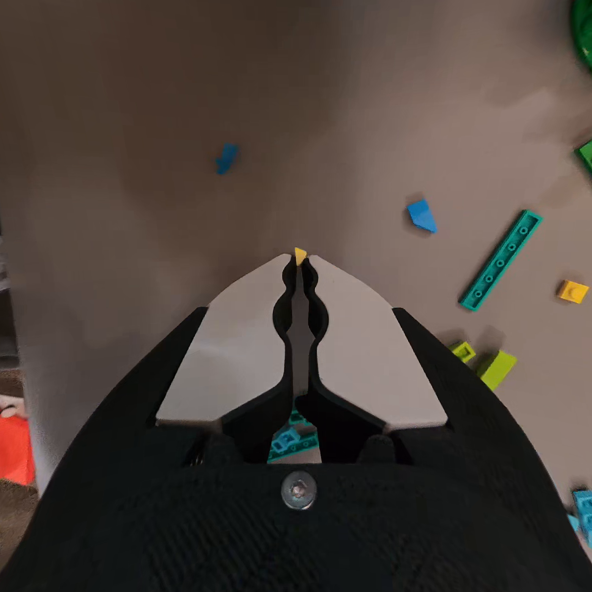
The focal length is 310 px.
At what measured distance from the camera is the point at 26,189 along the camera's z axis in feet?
0.558

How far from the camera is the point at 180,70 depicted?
137mm

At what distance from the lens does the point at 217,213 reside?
0.504ft

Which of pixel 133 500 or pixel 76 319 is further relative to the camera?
pixel 76 319

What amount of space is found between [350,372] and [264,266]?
0.056 meters

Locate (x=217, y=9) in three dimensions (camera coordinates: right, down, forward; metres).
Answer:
(-0.035, -0.127, 0.127)

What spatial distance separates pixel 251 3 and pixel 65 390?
241mm

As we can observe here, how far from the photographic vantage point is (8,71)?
153mm

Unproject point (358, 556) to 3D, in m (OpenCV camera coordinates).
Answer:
(0.009, 0.036, 0.045)

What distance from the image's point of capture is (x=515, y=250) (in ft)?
0.424

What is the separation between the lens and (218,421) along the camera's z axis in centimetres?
6.6

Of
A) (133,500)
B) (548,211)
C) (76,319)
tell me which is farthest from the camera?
(76,319)

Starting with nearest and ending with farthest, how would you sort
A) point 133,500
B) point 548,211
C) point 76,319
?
1. point 133,500
2. point 548,211
3. point 76,319

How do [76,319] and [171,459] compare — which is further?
[76,319]

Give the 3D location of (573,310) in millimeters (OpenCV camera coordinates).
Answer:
(124, 5, 135)

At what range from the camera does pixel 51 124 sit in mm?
157

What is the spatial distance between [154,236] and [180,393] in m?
0.118

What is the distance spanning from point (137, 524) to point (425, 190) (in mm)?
143

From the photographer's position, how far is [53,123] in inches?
6.15

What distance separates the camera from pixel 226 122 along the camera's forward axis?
140mm

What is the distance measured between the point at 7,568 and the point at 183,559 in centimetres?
2.7

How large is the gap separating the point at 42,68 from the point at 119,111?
0.046 meters
